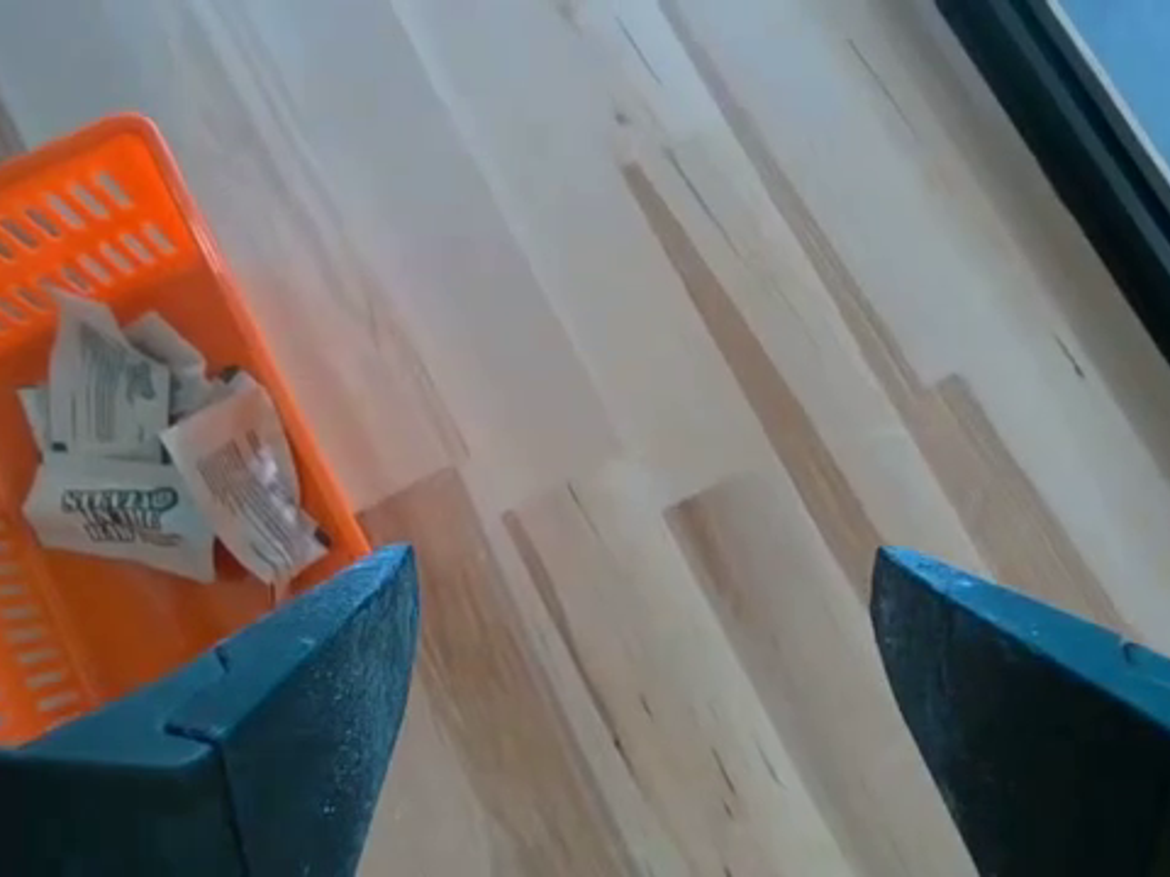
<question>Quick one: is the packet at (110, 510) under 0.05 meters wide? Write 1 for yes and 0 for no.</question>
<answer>1</answer>
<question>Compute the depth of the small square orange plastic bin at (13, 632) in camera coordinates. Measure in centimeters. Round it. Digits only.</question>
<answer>21</answer>
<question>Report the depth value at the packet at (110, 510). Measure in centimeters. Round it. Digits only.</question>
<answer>23</answer>
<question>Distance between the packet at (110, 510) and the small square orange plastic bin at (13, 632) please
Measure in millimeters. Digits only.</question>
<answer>40</answer>
